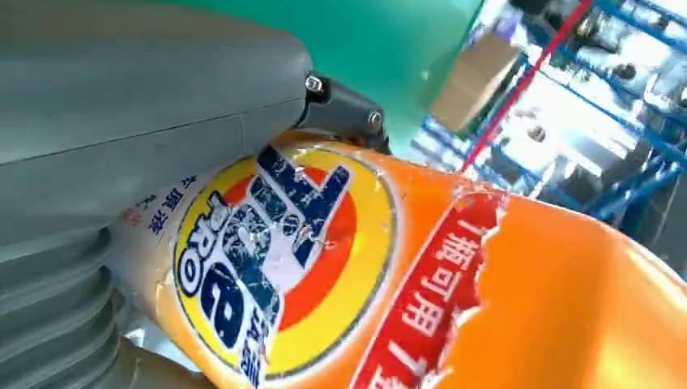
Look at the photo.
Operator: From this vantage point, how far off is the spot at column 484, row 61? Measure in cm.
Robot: 86.5cm
